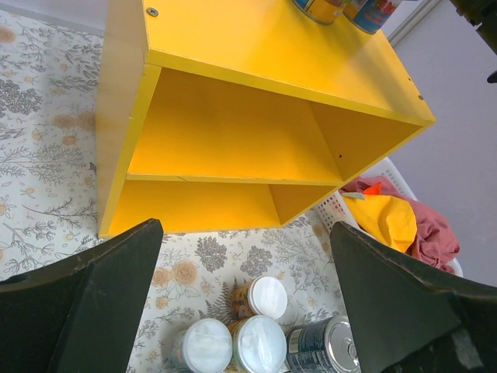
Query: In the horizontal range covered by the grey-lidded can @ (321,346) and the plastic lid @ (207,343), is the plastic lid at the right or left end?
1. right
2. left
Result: 2. left
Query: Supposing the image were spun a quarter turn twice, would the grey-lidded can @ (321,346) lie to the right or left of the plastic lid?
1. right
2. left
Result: 2. left
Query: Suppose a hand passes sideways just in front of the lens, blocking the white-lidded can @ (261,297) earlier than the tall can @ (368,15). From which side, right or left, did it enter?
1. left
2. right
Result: 1. left
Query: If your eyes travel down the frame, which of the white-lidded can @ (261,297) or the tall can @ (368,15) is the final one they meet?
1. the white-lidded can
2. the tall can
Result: 1. the white-lidded can
